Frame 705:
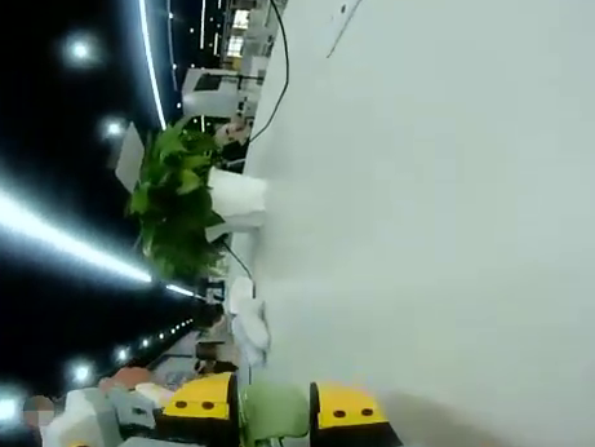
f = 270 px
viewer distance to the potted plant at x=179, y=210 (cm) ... 50
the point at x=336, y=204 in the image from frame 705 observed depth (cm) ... 22
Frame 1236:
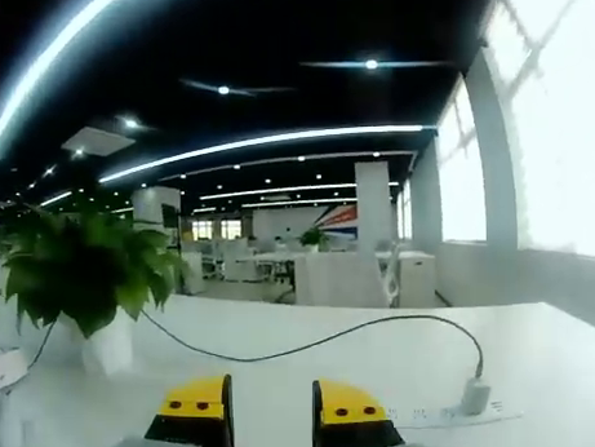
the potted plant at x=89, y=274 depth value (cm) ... 32
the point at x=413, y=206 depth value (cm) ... 525
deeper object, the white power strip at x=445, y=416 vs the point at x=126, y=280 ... point at x=126, y=280
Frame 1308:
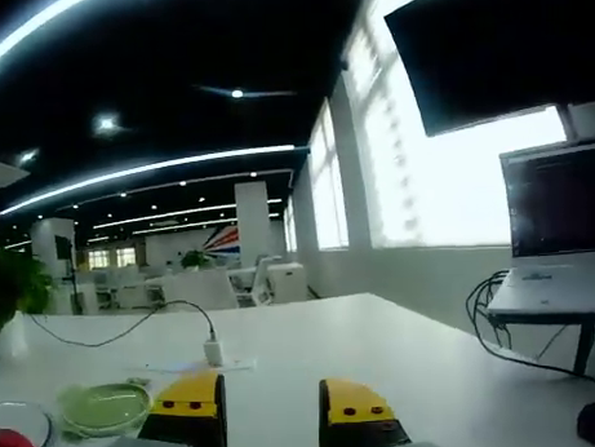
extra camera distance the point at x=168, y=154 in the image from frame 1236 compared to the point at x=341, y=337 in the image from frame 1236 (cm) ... 360
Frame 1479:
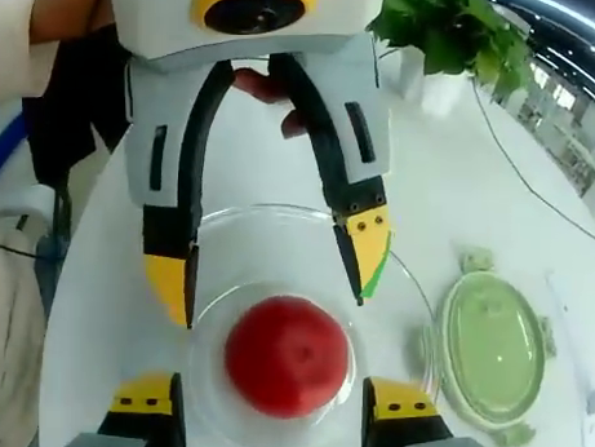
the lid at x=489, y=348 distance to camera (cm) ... 19
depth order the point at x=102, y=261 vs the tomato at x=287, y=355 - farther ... point at x=102, y=261
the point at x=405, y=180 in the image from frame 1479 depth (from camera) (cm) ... 32
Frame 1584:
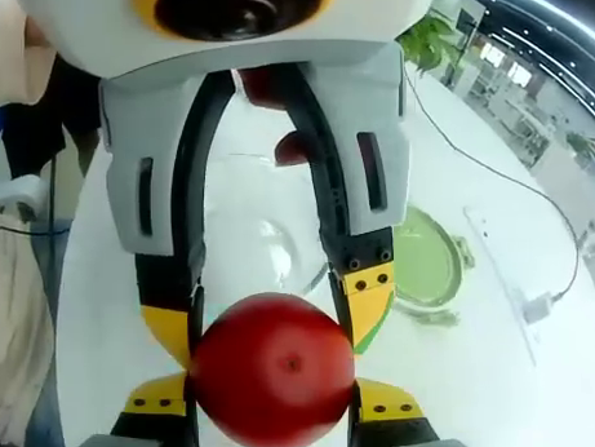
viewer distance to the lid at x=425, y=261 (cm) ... 32
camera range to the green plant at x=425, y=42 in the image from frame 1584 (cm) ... 42
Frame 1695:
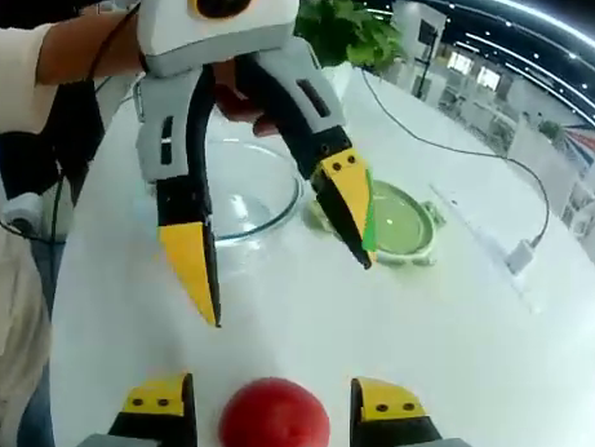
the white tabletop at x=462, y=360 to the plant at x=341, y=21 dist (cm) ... 66
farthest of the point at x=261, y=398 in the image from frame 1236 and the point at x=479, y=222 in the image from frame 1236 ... point at x=479, y=222 in the image from frame 1236
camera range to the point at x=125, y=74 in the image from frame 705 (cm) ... 304
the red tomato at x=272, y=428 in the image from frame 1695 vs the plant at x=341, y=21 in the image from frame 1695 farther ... plant
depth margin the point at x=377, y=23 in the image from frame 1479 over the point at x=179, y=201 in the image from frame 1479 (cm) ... 29
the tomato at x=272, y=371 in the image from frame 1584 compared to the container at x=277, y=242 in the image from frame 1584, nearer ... tomato
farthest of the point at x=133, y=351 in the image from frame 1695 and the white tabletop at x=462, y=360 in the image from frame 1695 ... white tabletop at x=462, y=360 in the image from frame 1695
